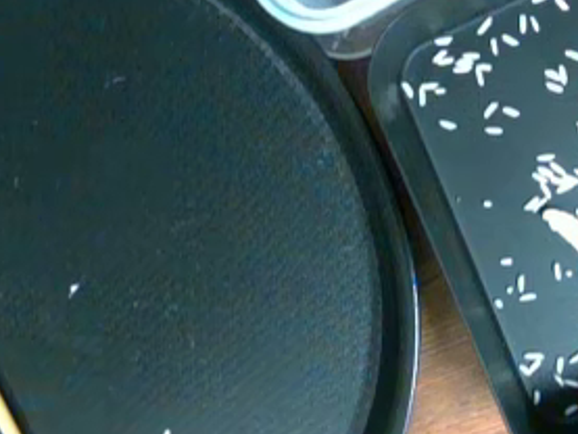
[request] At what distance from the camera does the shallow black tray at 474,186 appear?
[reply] 10.7 inches
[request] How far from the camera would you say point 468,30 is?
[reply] 10.3 inches
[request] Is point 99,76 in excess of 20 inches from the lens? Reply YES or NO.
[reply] NO
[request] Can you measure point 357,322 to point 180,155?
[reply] 4.2 inches
